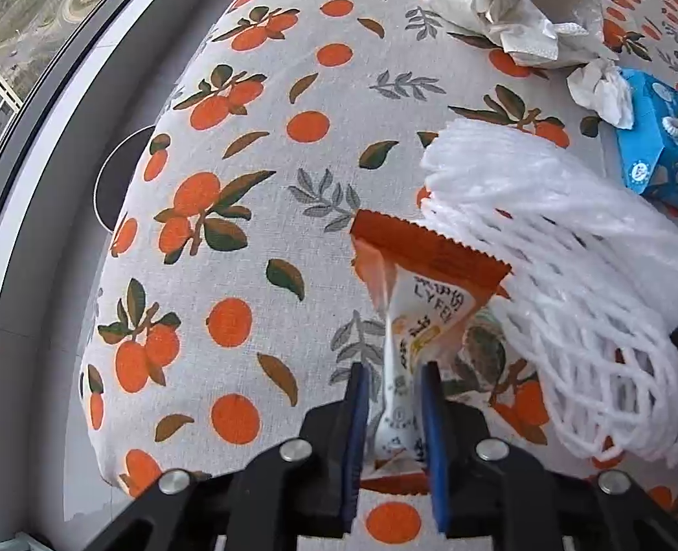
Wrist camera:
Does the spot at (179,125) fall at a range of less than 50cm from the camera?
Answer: Yes.
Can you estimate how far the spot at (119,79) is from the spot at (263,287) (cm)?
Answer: 117.1
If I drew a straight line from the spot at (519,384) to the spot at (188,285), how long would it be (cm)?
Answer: 15.1
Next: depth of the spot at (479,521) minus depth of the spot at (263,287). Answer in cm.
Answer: -10.7
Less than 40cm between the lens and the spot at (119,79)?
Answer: No.
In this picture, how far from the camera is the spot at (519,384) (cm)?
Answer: 14.7
